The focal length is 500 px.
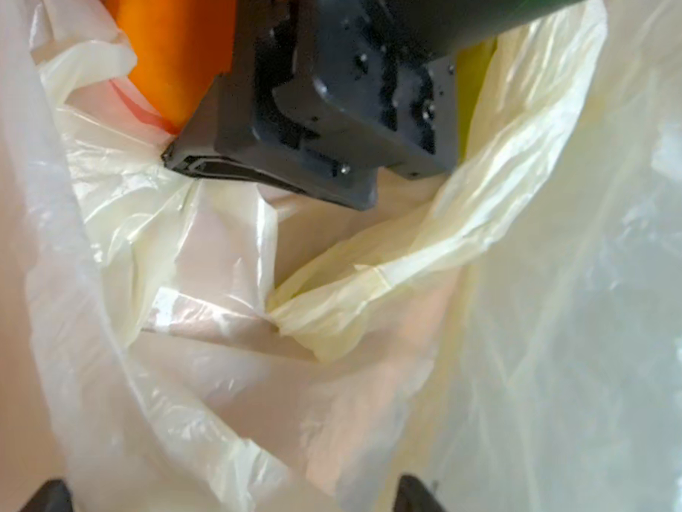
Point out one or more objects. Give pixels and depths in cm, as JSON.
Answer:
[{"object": "orange", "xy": [172, 29], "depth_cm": 15.8}]

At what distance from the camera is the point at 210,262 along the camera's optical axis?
19.0 cm

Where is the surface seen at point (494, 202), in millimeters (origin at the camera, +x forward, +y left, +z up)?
(156, -42, 15)

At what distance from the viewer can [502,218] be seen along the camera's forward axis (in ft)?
0.52

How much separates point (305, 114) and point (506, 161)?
66 millimetres

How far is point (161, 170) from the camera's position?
0.17 metres

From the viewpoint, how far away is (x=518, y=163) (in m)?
0.15

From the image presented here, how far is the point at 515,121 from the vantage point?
0.504 feet

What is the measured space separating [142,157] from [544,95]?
0.13 meters

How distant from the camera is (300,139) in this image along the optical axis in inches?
5.11

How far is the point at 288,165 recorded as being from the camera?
129 millimetres

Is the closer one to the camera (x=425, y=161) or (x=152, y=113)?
(x=425, y=161)

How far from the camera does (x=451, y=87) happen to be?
150mm

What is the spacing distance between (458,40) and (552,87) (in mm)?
36

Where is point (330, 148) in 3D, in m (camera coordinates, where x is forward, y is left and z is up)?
(0.133, 0.004, 0.027)
